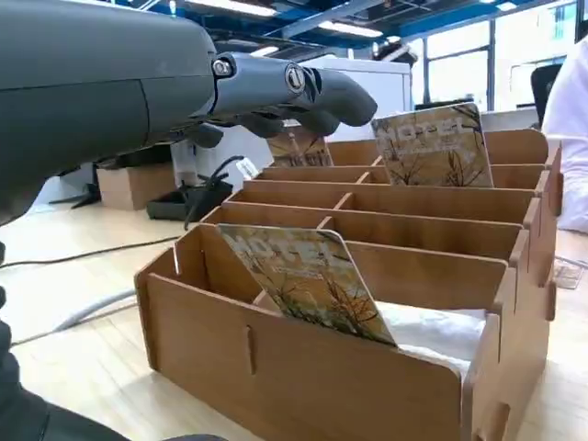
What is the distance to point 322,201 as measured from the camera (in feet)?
0.891

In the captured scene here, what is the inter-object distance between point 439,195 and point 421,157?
22 mm

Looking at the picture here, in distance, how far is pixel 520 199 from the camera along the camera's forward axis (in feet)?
0.627

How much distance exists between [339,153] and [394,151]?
87 millimetres

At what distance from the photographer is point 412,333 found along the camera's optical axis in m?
0.158

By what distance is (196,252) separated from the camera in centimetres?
27.1

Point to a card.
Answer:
(308, 280)

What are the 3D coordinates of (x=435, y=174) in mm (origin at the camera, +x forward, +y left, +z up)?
(217, -75, 25)

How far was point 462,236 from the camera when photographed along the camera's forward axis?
19.6 centimetres

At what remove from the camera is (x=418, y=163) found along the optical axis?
219 millimetres

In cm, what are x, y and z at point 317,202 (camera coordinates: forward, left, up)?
(27.4, -1.5, 1.2)

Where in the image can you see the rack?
(354, 312)

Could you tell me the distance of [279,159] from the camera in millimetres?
323

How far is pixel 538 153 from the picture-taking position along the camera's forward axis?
225mm
